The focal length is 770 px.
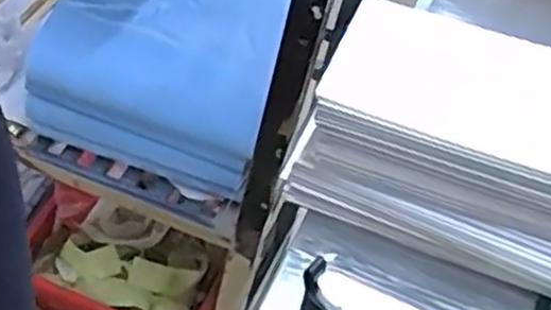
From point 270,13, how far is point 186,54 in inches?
6.55

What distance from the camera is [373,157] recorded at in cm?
75.9

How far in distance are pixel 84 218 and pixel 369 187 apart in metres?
0.707

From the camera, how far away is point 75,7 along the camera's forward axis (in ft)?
3.407

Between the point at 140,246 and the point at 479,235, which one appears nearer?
the point at 479,235

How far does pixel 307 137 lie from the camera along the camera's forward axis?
2.541 ft

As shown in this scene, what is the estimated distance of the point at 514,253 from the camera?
77.2cm

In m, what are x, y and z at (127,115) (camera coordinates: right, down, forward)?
(-0.201, -0.055, 1.029)

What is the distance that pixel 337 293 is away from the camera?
54.8 cm

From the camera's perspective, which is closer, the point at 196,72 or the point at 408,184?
the point at 408,184

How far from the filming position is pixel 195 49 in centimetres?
102.2

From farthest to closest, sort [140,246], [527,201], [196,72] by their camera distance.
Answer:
[140,246] > [196,72] > [527,201]

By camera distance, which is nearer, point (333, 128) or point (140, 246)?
point (333, 128)

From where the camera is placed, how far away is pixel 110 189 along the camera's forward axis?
1.093m

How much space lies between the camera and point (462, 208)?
76.4 cm

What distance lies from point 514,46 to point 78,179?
0.603 meters

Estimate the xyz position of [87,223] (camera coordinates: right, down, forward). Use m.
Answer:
(-0.334, 0.122, 1.329)

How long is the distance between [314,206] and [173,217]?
12.58 inches

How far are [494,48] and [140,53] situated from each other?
17.27 inches

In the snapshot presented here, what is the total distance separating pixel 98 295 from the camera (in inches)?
50.68

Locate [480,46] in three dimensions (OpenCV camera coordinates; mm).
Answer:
(211, -114, 868)

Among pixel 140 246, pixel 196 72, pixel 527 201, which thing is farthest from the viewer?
pixel 140 246

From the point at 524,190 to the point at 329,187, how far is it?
0.587 feet
